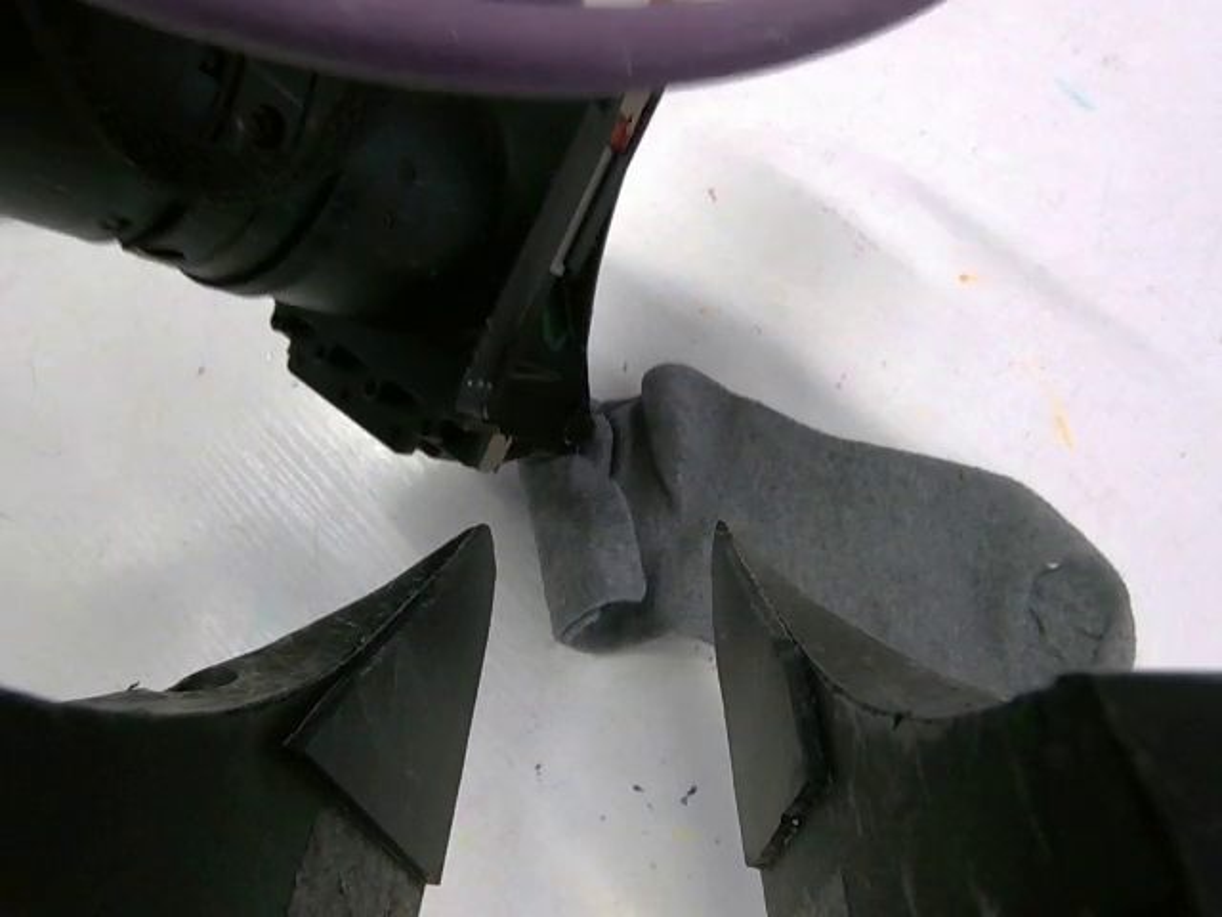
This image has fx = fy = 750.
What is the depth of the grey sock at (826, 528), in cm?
24.3
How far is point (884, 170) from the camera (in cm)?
32.0
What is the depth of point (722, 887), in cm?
22.2
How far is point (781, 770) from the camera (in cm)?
7.9
